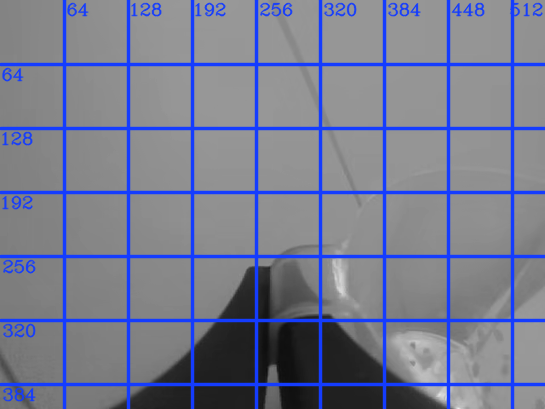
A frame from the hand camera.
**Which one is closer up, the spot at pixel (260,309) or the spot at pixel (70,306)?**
spot at pixel (260,309)

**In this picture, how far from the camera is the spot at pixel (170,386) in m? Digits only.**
0.067

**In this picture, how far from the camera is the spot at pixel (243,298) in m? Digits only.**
0.099

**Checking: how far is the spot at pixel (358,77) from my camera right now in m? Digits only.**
0.530

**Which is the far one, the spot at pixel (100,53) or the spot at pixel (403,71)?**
spot at pixel (403,71)

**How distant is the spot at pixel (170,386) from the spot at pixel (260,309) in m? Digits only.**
0.030

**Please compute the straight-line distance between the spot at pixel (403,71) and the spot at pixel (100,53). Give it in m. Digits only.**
0.348

